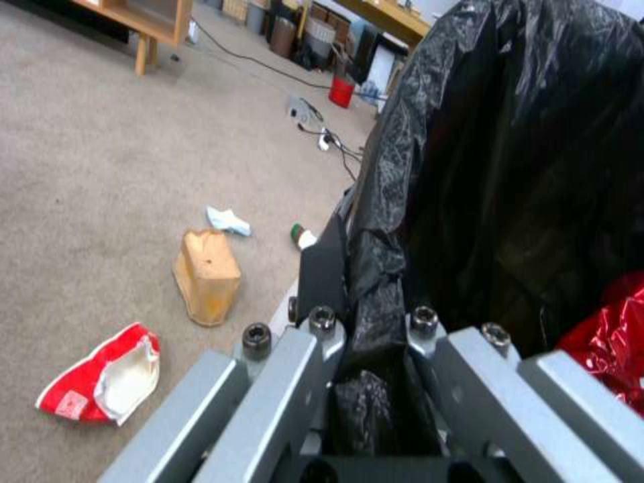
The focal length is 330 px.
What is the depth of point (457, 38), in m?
0.14
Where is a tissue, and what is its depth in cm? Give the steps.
Position in the image: (229, 220)
Edges: (206, 215), (250, 226)
Size in the image = sqrt((250 - 206)**2 + (226 - 215)**2) = 45 px
Real size ~ 12.1 cm
Depth = focal length * real size / size in the image = 330 * 12.1 / 45 = 88.7 cm
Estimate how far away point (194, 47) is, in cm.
216.3
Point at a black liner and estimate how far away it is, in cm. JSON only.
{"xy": [524, 168], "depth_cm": 18.6}
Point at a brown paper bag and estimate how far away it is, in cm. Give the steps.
Position in the image: (206, 275)
Edges: (178, 287), (238, 265)
Size in the image = sqrt((238 - 178)**2 + (287 - 265)**2) = 64 px
Real size ~ 12.9 cm
Depth = focal length * real size / size in the image = 330 * 12.9 / 64 = 66.5 cm
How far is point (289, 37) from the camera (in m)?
3.35
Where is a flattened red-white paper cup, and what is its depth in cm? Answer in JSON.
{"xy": [100, 376], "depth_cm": 45.2}
